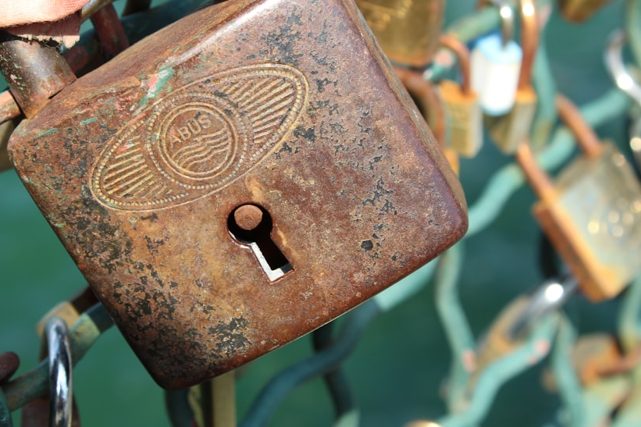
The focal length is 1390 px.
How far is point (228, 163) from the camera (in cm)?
26.0
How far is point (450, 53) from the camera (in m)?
0.39
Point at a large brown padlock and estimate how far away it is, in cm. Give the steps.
Pixel: (240, 167)
Endpoints: (103, 300), (372, 42)
Size in pixels = √((372 − 103)² + (300 − 42)²) = 373 px
Real size ≈ 7.0 cm
Distance = focal length × real size / size in pixels = 1390 × 7.0 / 373 = 26.1 cm
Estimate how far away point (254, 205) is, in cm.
26.3
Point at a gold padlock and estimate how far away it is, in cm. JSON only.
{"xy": [528, 42], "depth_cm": 40.1}
